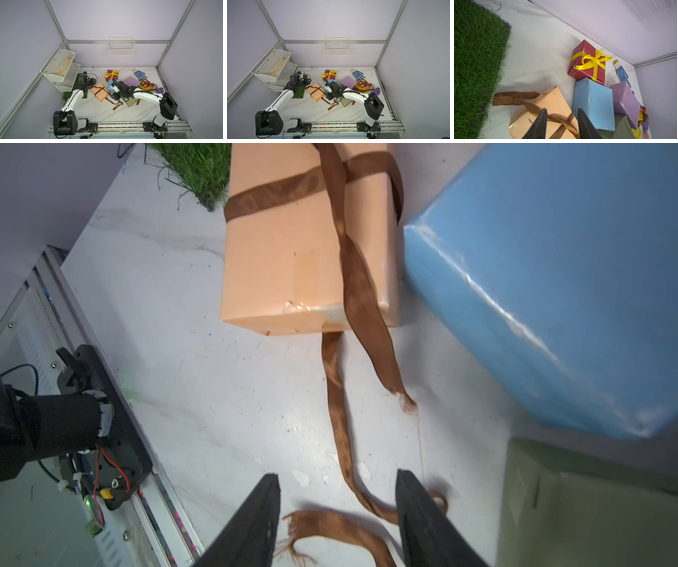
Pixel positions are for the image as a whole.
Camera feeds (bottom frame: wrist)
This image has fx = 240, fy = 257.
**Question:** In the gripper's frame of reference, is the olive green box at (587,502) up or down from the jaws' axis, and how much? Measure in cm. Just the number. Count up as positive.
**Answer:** -1.2

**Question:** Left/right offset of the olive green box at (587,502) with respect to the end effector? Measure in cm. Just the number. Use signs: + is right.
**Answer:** 10.8

